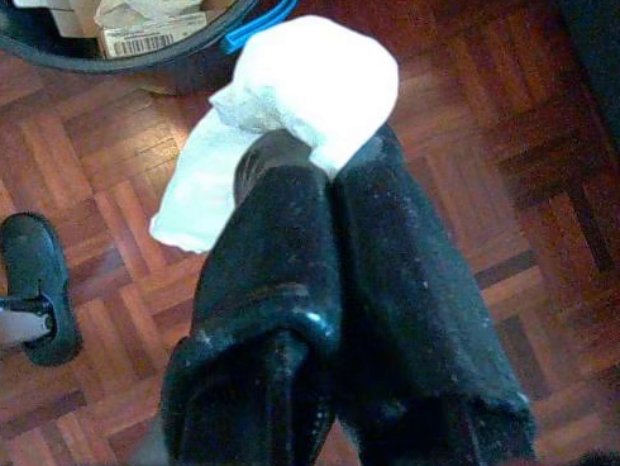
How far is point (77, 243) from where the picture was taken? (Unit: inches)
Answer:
Approximately 26.1 in.
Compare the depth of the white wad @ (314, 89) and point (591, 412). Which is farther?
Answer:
Point (591, 412) is more distant.
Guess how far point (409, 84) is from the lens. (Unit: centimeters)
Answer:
That's 65.6 cm.
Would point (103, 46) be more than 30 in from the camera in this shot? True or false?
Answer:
False.
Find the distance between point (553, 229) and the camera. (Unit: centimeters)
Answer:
69.0 cm or so.
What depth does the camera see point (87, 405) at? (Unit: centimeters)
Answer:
Its depth is about 68.1 cm.
